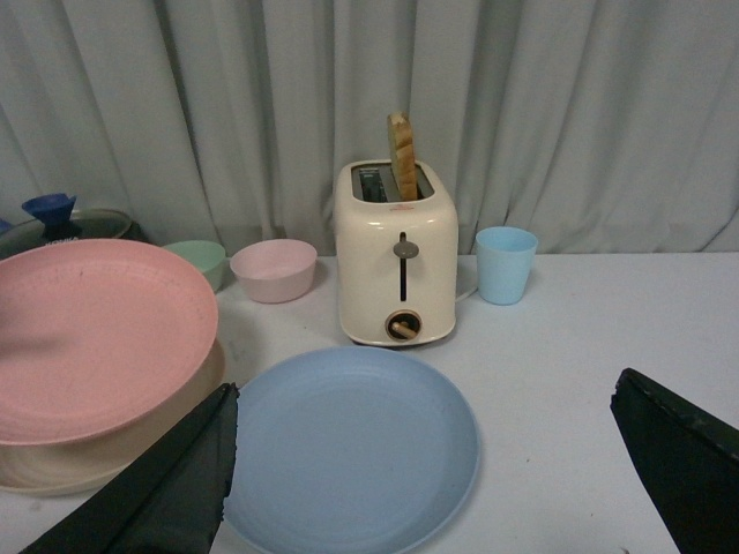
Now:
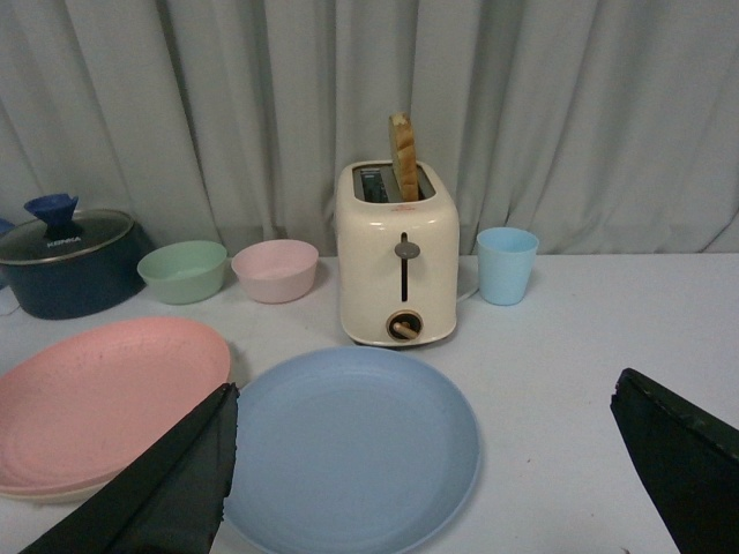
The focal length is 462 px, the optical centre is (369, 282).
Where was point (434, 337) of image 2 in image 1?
[433, 337]
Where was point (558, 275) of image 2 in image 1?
[557, 274]
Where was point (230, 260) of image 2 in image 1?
[228, 259]
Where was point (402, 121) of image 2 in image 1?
[401, 121]
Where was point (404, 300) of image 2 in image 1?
[403, 300]
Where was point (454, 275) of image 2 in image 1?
[453, 274]
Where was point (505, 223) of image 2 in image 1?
[504, 222]
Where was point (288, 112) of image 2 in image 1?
[286, 111]
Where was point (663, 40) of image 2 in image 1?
[662, 39]
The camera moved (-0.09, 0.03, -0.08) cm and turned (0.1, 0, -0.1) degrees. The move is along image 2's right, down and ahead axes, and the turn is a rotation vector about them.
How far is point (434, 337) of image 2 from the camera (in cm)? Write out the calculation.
Same point in image 1: (433, 337)
Lens distortion: small
Without the rotation = (433, 337) rotated by (-0.1, 0, 0.1) degrees = (433, 338)
Disparity in x = 433 - 434 = -1 px, too small to triangulate
Depth ≈ 51.0 cm
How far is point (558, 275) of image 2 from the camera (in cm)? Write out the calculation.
Same point in image 1: (557, 274)
Lens distortion: small
Without the rotation = (557, 274) rotated by (-0.1, 0, 0.1) degrees = (557, 275)
Disparity in x = 557 - 558 = -1 px, too small to triangulate
Depth ≈ 66.1 cm
